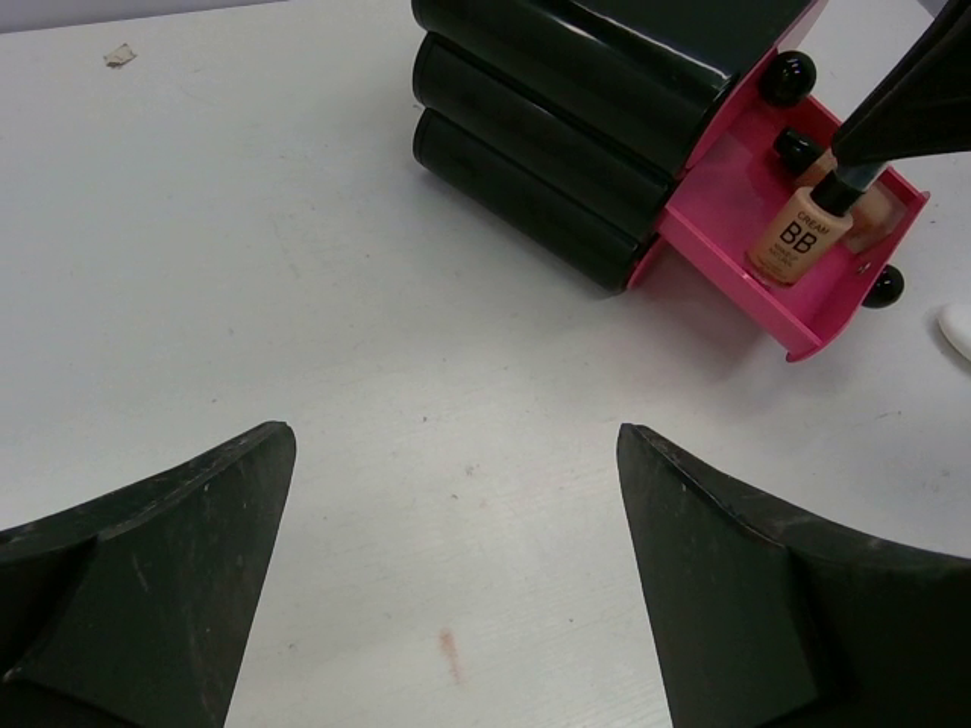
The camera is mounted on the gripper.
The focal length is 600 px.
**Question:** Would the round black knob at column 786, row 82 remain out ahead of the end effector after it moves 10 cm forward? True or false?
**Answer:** True

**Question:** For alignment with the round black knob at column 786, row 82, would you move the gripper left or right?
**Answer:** I'd say right.

